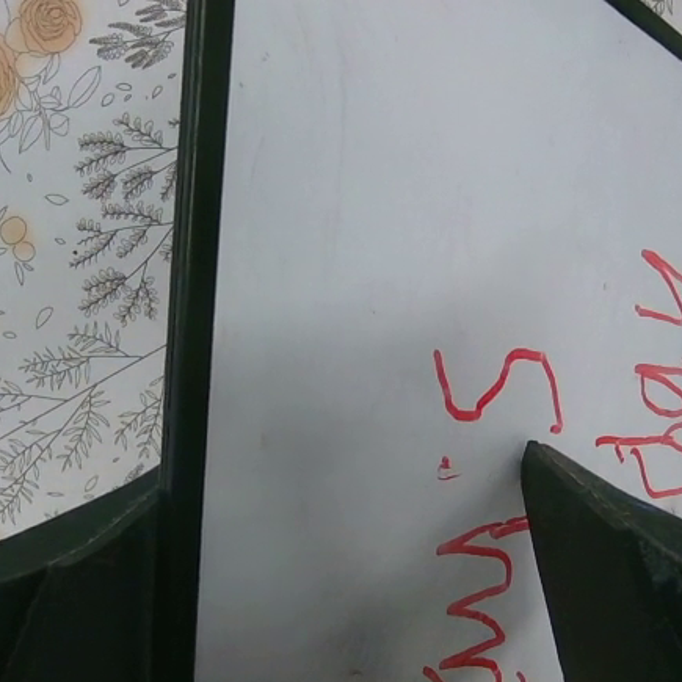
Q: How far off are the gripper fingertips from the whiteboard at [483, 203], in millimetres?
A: roughly 64 millimetres
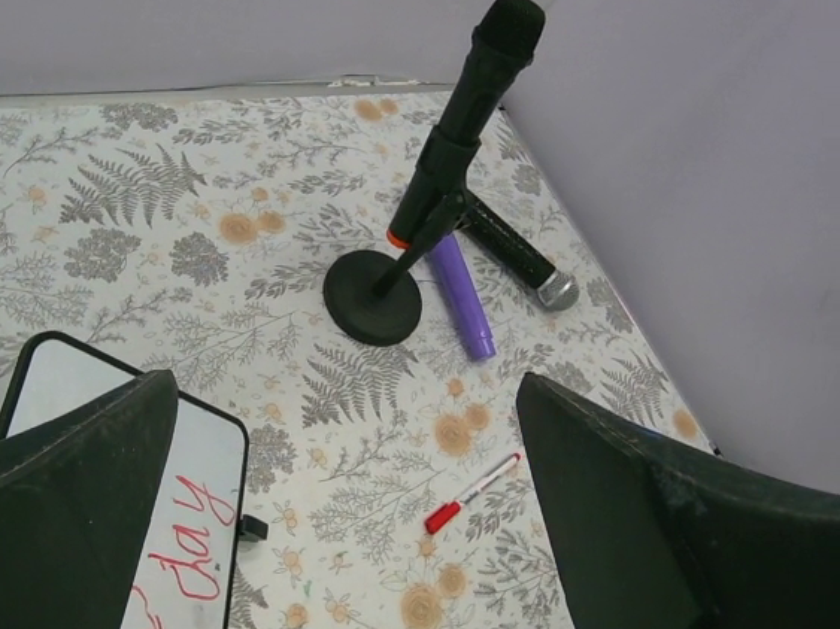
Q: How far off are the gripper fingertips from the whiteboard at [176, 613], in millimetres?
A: roughly 323 millimetres
